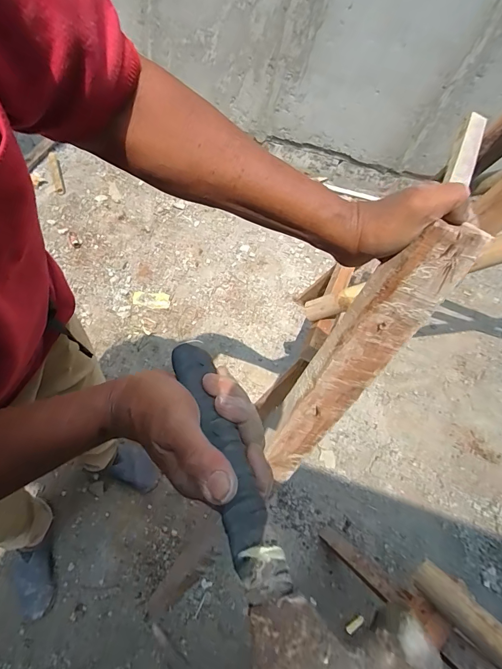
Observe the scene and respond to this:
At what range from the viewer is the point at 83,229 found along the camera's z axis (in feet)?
5.643

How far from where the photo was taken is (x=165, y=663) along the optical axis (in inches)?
38.24

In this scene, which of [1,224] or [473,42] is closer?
[1,224]

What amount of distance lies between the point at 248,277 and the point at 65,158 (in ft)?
4.562

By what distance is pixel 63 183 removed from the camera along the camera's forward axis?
185.5cm

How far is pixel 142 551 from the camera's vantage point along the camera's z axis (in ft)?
3.523

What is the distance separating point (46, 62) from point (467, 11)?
1987 mm

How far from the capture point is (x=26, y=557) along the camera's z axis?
982mm

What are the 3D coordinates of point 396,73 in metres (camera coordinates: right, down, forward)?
(0.650, -1.214, 1.674)

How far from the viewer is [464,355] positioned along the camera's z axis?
5.588 ft

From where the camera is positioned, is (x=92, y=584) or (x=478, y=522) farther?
(x=478, y=522)

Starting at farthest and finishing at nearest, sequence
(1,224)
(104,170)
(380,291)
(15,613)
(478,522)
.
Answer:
(104,170)
(478,522)
(15,613)
(380,291)
(1,224)

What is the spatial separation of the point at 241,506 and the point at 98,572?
42.35 inches

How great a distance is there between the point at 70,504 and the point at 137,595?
319mm

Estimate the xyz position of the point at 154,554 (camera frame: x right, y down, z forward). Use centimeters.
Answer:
(-29.6, 63.9, 107.6)

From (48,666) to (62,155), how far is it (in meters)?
2.318

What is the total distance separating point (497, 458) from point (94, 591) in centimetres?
140.2

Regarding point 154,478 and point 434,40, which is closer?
point 154,478

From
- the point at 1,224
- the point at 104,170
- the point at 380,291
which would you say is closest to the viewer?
the point at 1,224

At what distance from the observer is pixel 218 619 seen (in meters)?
1.061

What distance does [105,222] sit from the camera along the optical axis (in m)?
1.766

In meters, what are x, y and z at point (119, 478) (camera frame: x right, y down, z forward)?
(-0.426, 0.449, 1.120)

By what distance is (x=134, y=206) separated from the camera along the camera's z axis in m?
1.874
